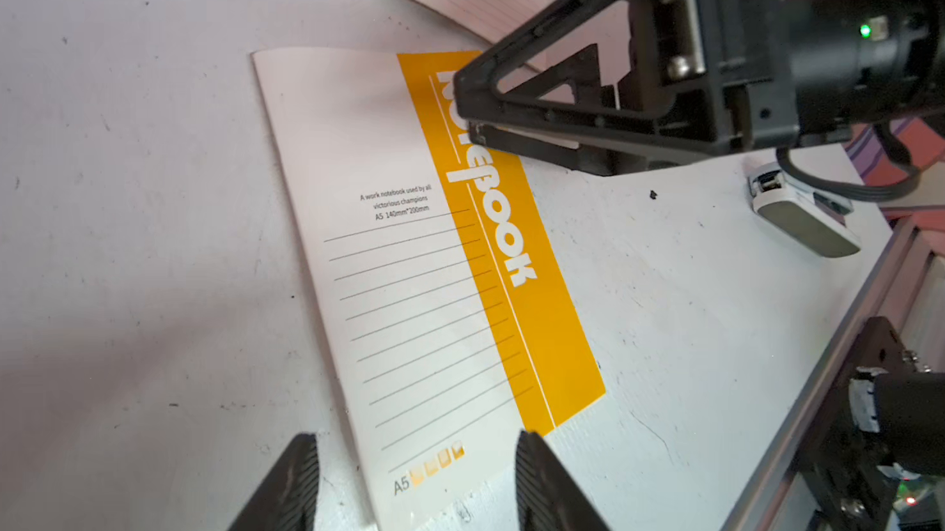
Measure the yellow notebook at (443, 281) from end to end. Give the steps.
Real span ≈ 20.4 cm
Opposite edges: (383, 54), (495, 476)
Span in pixels = sqrt((495 - 383)^2 + (476 - 54)^2) = 437 px
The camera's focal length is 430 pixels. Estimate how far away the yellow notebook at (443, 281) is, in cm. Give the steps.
Depth = focal length * real span / span in pixels = 430 * 20.4 / 437 = 20.1 cm
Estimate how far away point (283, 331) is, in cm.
17.3
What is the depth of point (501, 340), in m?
0.21
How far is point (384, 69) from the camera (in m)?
0.23
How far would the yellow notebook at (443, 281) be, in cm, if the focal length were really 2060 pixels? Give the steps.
Depth = focal length * real span / span in pixels = 2060 * 20.4 / 437 = 96.2 cm
